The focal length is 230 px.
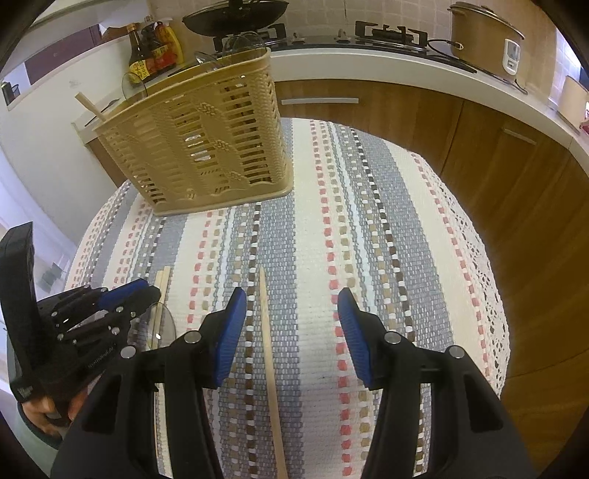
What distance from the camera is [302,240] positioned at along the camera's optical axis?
20.6 cm

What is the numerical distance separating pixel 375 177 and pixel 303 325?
6.85 inches

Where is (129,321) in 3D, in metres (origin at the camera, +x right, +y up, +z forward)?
(-0.131, -0.065, 0.137)

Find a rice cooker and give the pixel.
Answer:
(486, 37)

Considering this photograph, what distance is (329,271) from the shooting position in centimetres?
18.6

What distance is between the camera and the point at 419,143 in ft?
1.33

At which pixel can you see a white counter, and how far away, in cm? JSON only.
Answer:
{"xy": [368, 59], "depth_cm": 27.2}

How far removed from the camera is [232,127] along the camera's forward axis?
16.6cm

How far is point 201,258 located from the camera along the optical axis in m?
0.21

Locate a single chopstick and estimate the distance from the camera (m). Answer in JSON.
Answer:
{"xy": [269, 354], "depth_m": 0.154}

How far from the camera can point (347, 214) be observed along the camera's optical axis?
21.4cm

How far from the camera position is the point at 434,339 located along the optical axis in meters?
0.14

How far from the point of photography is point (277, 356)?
0.502 feet

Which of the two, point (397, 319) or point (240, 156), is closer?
point (397, 319)

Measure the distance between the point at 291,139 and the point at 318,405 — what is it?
309 mm

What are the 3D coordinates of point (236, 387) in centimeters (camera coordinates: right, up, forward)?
(-4.3, -11.2, 14.2)

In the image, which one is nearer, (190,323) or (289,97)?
(190,323)

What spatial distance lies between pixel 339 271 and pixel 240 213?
4.68 inches

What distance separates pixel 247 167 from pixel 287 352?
0.543ft

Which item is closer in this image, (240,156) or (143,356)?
(143,356)
